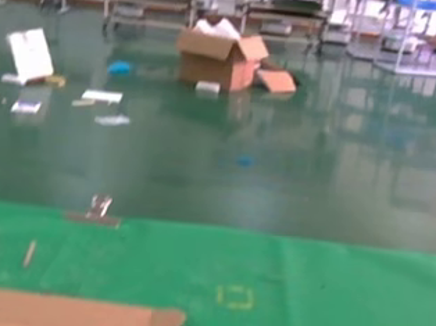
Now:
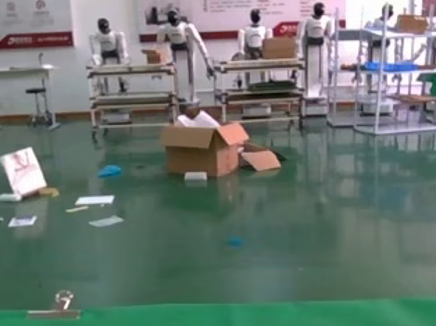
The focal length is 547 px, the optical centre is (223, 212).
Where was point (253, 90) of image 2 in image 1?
[276, 5]
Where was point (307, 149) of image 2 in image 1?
[321, 76]
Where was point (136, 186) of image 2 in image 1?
[144, 88]
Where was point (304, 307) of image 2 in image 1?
[357, 251]
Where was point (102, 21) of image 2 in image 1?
out of view
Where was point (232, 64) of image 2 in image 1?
out of view
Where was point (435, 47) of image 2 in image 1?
out of view
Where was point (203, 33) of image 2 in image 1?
out of view
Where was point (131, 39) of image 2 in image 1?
out of view
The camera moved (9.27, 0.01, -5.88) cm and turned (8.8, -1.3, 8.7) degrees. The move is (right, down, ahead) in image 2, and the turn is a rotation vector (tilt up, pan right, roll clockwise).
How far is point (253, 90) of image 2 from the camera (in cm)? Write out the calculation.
Same point in image 1: (276, 5)
Lens distortion: small
Without the rotation = (276, 5) rotated by (-8.8, 1.3, -8.7) degrees = (261, 90)
Shift in x = 261 - 253 = 8 px, too small to triangulate
Depth ≈ 634.2 cm
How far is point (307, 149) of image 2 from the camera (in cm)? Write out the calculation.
Same point in image 1: (321, 76)
Lens distortion: small
Without the rotation = (321, 76) rotated by (-8.8, 1.3, -8.7) degrees = (316, 148)
Shift in x = 316 - 307 = 9 px, too small to triangulate
Depth ≈ 537.6 cm
